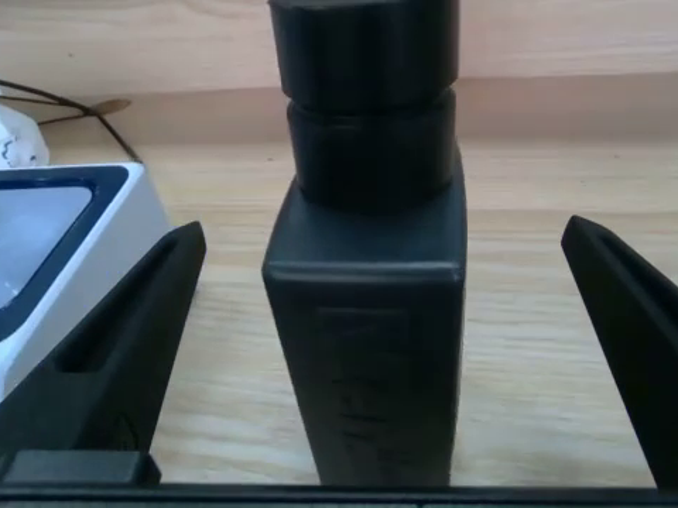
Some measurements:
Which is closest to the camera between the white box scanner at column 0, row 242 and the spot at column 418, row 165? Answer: The spot at column 418, row 165
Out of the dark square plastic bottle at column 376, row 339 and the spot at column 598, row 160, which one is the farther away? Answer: The spot at column 598, row 160
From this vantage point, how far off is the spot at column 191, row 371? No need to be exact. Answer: 19 cm
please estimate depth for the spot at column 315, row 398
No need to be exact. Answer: 9 cm
